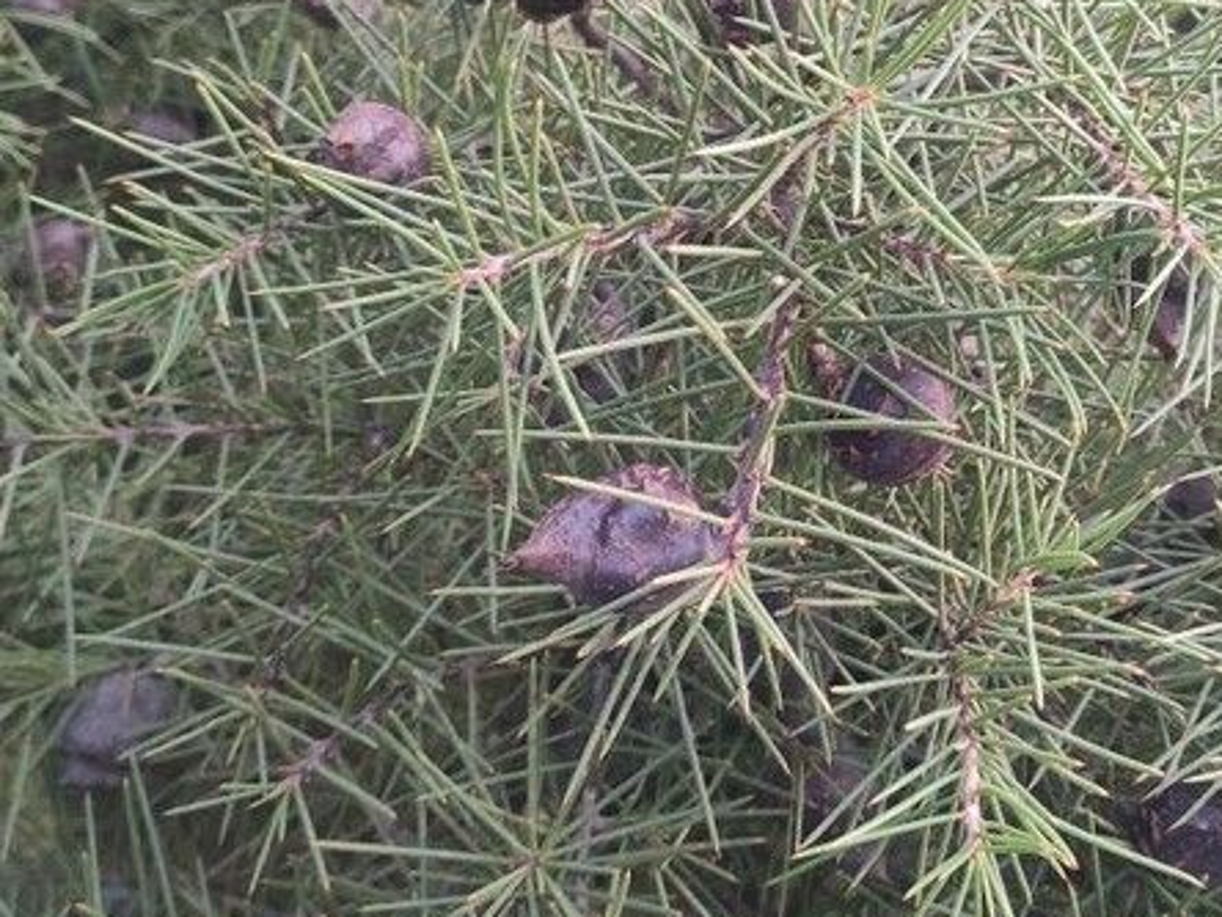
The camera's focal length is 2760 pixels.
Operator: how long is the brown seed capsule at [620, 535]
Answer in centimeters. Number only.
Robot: 3
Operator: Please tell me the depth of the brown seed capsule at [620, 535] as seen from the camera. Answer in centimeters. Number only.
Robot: 39
